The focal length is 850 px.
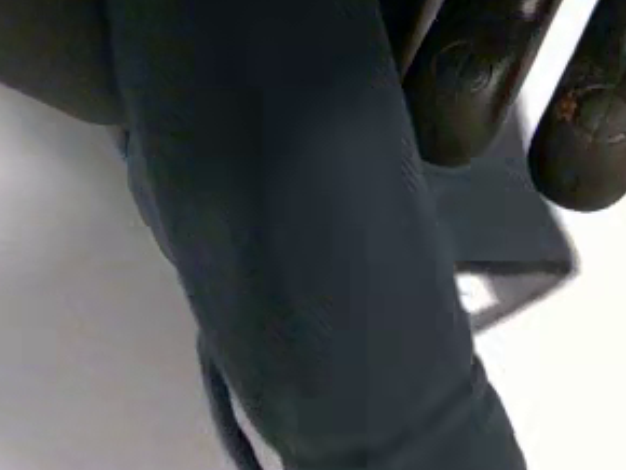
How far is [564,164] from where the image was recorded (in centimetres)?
11.7

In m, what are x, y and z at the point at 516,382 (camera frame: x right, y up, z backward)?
(0.098, -0.070, -0.411)

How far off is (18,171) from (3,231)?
0.021 metres

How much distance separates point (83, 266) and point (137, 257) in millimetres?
21

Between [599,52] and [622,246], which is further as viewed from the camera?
[622,246]

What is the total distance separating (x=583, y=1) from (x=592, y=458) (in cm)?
36.4

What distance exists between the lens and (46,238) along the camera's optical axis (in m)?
0.263

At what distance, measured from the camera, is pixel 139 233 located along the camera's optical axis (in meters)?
0.288

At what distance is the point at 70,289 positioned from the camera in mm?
263

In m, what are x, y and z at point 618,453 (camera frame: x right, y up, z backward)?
(0.162, -0.116, -0.455)

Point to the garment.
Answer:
(270,151)

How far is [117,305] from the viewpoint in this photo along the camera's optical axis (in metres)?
0.273

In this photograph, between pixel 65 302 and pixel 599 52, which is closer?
pixel 599 52

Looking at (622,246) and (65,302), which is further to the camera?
(622,246)

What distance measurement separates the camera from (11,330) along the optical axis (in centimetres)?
24.6

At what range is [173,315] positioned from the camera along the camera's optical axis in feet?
0.939

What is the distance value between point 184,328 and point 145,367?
21 mm

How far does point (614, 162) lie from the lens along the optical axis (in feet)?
0.378
